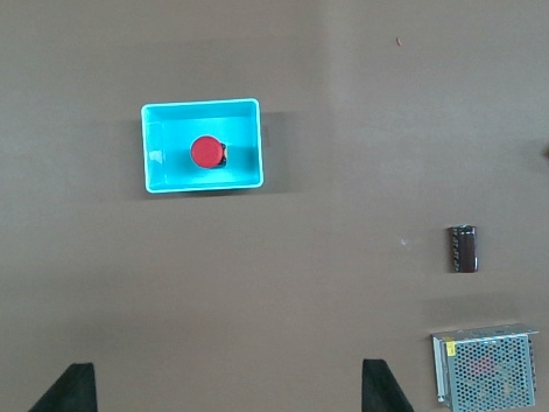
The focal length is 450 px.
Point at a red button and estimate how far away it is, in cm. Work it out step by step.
Location: (208, 152)
Edges: (193, 159), (222, 144)
Size in the image = √((222 - 193)² + (159 - 144)²) = 33 px
Physical size ≈ 3.9 cm
Depth = focal length × physical size / size in the image = 450 × 3.9 / 33 = 53.2 cm
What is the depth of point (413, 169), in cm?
62.2
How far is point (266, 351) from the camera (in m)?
0.629
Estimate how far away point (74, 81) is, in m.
0.621
